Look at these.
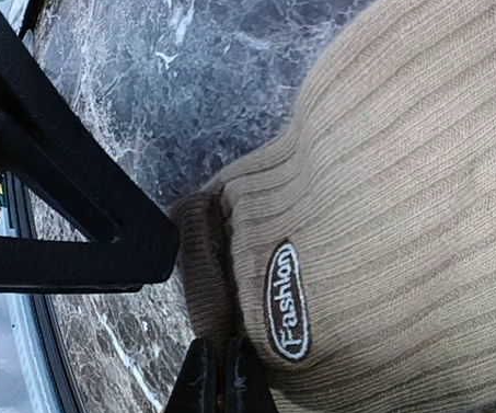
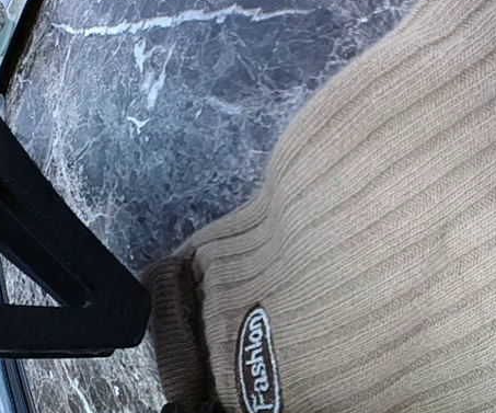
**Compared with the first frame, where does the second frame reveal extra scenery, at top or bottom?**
Top

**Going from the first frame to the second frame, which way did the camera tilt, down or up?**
Up

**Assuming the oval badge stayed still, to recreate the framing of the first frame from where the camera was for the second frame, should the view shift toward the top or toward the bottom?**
Toward the bottom

